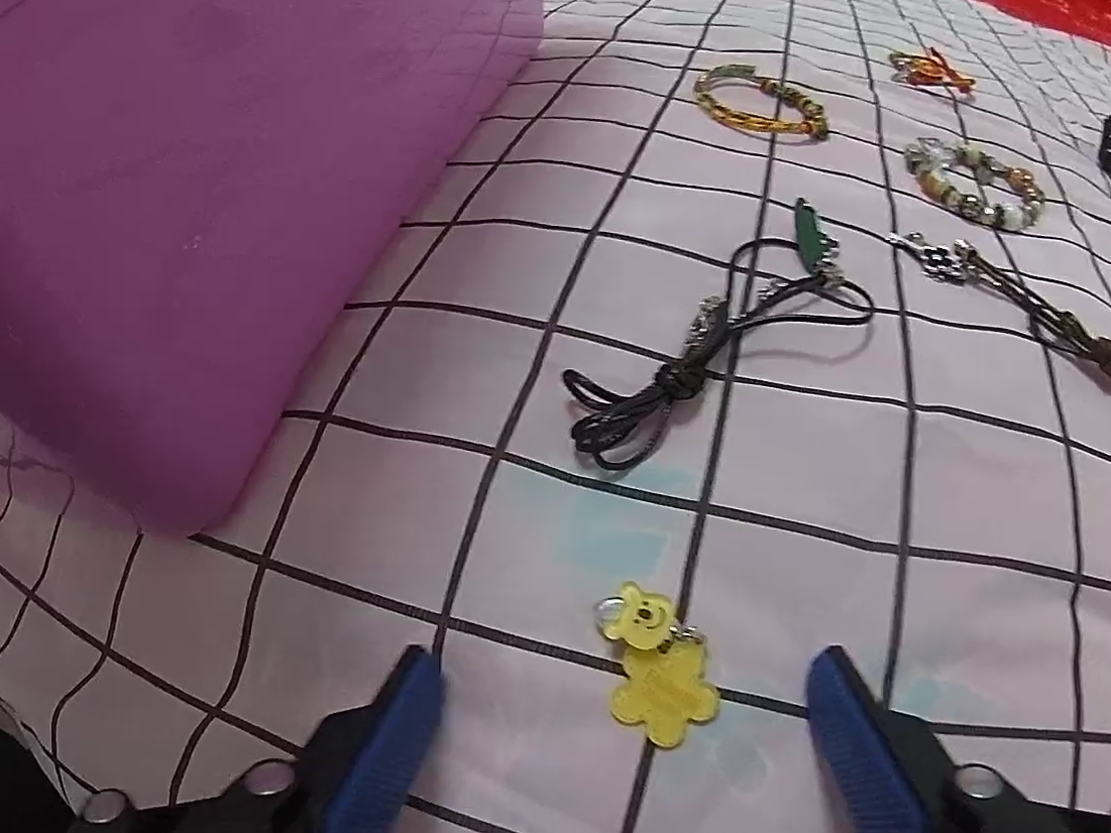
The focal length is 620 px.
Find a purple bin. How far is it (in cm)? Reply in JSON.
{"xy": [151, 156], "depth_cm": 7.1}
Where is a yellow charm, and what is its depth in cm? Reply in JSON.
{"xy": [660, 681], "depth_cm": 11.1}
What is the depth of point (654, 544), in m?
0.126
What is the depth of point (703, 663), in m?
0.114
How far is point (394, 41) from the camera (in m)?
0.130
